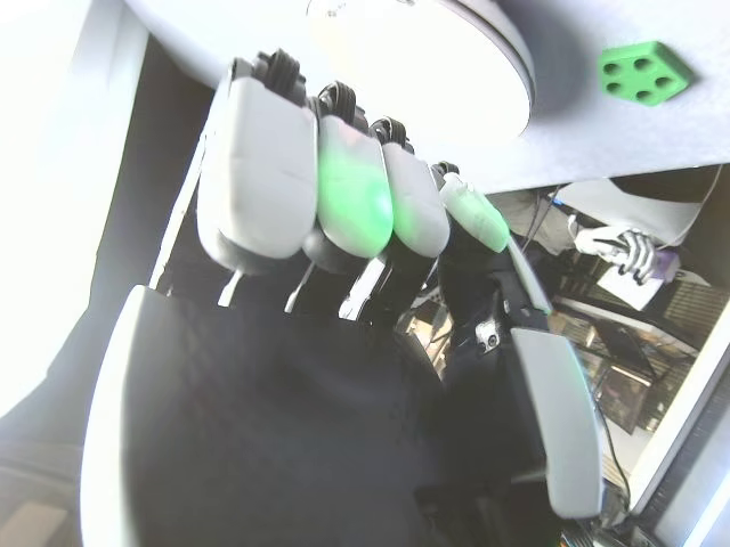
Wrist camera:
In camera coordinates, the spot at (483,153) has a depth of 454 millimetres.
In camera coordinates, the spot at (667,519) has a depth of 398 millimetres.
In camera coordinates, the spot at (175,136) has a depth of 787 millimetres.
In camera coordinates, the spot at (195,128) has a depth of 821 millimetres.
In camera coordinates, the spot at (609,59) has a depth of 227 millimetres.
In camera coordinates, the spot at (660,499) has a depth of 412 millimetres.
